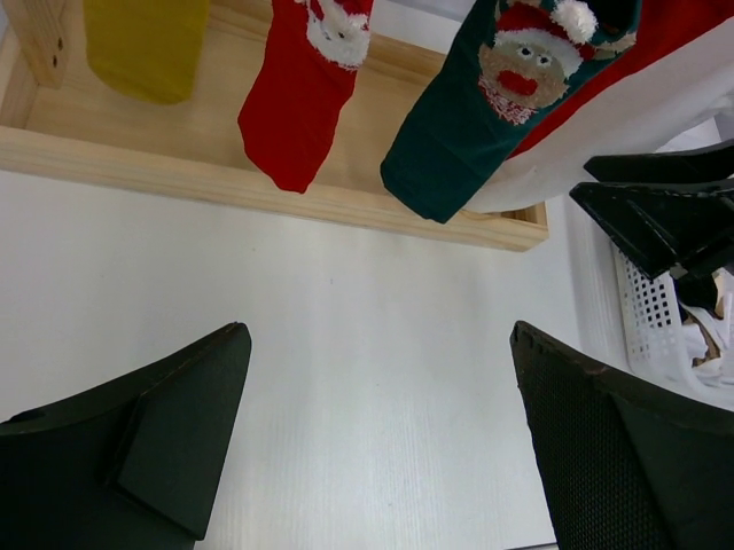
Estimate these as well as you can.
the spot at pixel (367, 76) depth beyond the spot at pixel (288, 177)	242 millimetres.
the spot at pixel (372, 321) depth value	478 millimetres.
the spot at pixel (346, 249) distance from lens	493 millimetres.
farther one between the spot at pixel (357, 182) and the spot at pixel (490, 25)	The spot at pixel (357, 182).
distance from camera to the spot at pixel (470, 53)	245 millimetres.
